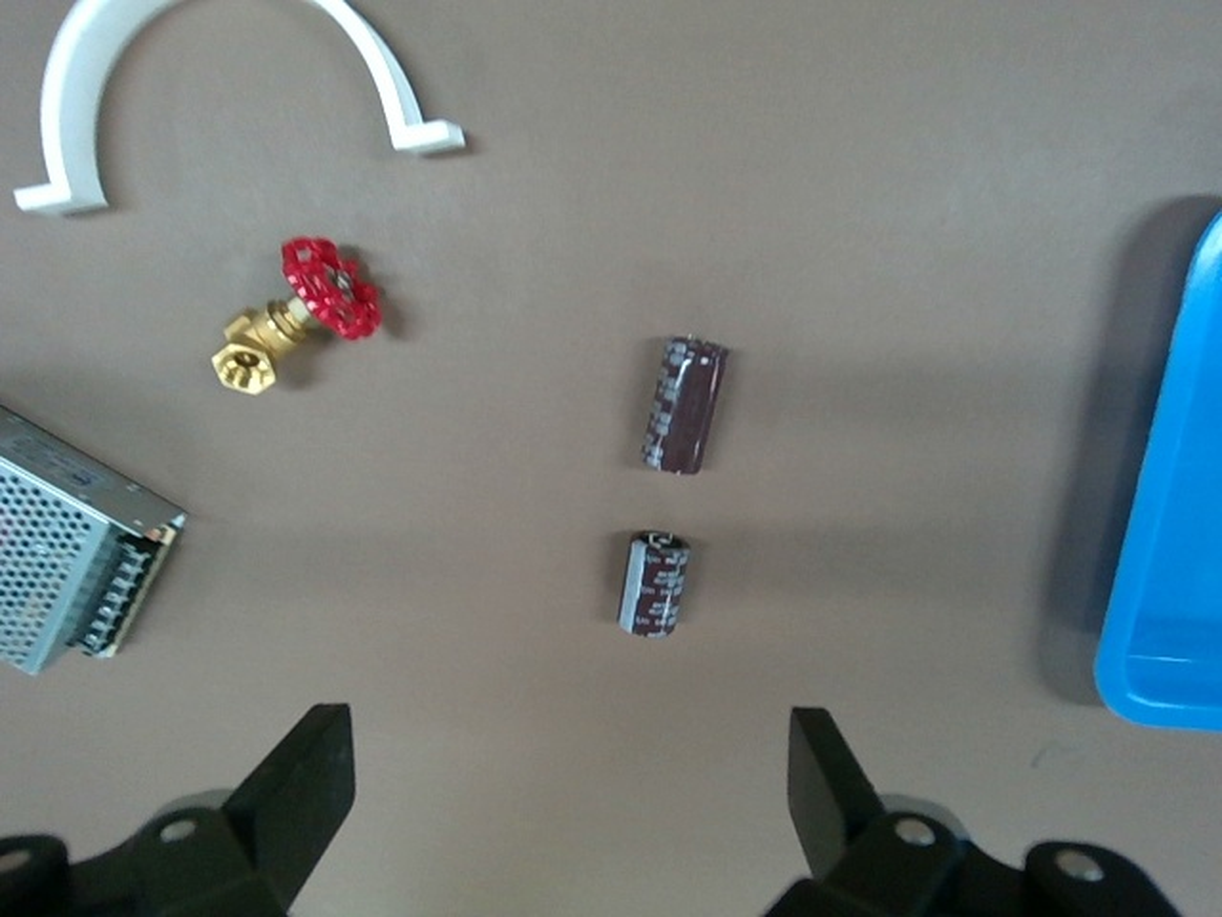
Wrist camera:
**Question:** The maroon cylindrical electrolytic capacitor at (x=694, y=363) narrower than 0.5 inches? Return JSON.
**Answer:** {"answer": false}

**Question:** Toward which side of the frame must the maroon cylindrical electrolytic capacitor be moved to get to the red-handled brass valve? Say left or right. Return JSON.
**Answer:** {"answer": "left"}

